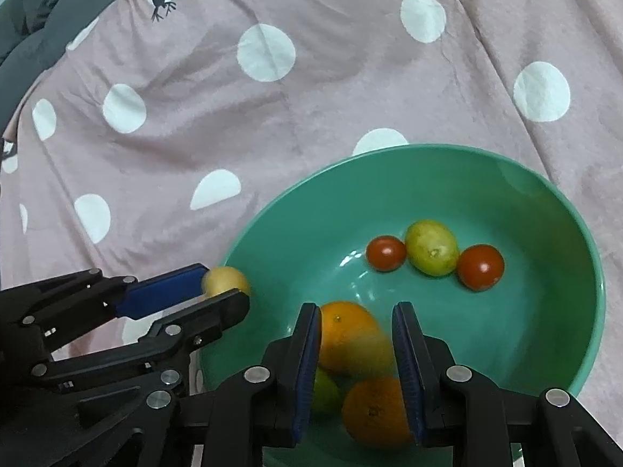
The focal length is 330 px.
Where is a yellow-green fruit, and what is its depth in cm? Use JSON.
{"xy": [222, 279], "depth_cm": 16.5}
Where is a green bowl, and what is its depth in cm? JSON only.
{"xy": [530, 332], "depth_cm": 17.7}
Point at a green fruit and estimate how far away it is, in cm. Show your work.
Location: (431, 244)
Edges: (427, 219), (437, 276)
Span in pixels = sqrt((437 - 427)^2 + (276 - 219)^2) = 58 px
Actual span ≈ 4.0 cm
Distance from the camera = focal length * actual span / span in pixels = 330 * 4.0 / 58 = 22.8 cm
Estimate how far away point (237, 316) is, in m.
0.152
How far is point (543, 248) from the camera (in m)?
0.177
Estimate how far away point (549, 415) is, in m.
0.058
